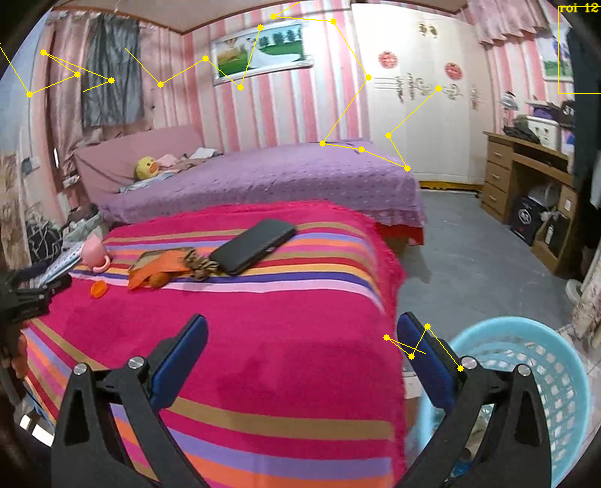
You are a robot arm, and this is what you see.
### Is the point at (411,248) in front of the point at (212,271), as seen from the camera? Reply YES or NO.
NO

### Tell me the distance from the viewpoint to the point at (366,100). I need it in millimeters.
Its depth is about 1891 mm.

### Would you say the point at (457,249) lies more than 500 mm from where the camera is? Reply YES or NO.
YES

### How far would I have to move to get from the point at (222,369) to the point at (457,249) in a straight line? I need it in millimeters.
It comes to 1432 mm.

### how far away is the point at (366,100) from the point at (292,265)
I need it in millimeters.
It's about 2236 mm.

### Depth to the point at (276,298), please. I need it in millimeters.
About 282 mm from the camera.

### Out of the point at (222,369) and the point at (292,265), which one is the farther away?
Probably the point at (292,265).

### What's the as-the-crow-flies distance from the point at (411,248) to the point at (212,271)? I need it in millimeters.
Just about 1210 mm.

